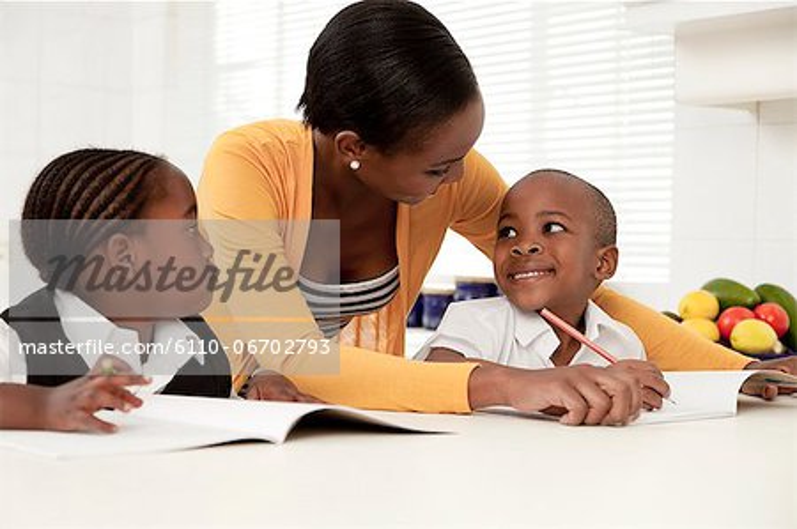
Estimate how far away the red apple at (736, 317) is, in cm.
322.7
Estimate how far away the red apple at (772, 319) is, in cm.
324.3
